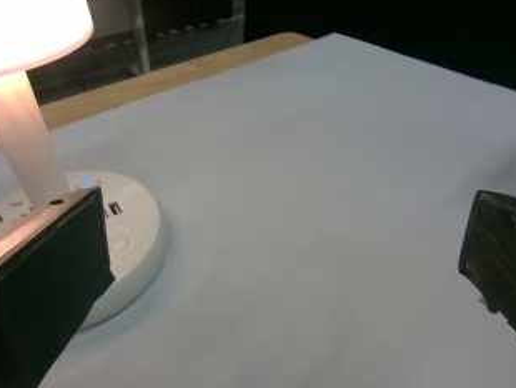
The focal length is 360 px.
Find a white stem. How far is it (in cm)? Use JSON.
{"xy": [4, 94], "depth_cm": 15.1}
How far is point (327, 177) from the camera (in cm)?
31.3
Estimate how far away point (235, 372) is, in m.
0.188
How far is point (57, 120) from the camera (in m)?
0.374
